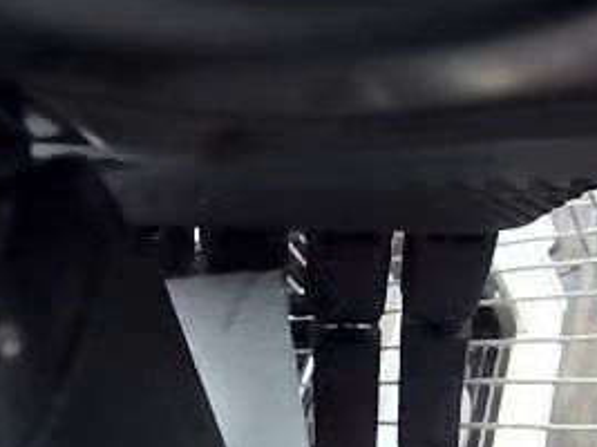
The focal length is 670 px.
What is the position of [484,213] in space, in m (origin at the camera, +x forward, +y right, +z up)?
(0.087, 0.024, 0.001)

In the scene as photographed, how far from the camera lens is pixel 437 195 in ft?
0.27

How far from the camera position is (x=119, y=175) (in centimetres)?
7.4

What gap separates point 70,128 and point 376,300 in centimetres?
9.5

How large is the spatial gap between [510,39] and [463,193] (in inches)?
1.13

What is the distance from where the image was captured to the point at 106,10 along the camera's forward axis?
51 millimetres

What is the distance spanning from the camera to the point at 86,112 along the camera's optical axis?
5.8 cm

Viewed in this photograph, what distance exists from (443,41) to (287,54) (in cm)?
1.2

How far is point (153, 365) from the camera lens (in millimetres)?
64

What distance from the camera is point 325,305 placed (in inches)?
5.58

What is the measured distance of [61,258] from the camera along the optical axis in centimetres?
5.7

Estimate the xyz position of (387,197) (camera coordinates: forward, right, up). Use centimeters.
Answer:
(8.2, 1.1, 0.3)

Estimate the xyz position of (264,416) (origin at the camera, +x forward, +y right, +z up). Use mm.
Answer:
(114, -6, -33)

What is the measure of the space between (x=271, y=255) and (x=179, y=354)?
6.2 cm

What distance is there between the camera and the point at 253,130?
0.06 metres

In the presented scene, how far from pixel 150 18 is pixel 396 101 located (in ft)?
0.07

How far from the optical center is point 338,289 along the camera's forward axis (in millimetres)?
140

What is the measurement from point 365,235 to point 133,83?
0.273ft
